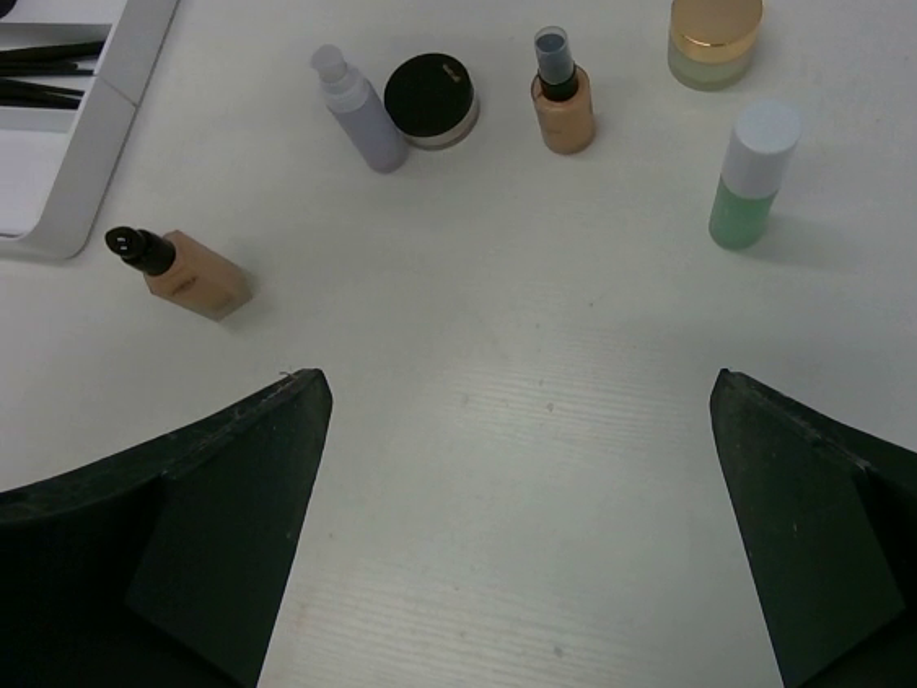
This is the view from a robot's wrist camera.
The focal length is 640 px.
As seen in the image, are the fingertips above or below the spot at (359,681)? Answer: The fingertips appear above the spot at (359,681) in the image.
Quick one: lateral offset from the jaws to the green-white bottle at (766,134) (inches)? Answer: I'd say 4 inches right.
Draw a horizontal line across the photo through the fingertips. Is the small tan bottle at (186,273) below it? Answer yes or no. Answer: No.
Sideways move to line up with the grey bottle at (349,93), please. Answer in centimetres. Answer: It comes to 10 centimetres left.
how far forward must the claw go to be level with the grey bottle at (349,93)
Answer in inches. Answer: Around 10 inches forward.
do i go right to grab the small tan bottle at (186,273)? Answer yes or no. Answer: no
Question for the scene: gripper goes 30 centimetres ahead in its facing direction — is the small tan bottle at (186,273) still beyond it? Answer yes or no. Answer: no
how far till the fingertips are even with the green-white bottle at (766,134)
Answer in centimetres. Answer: Around 16 centimetres to go.
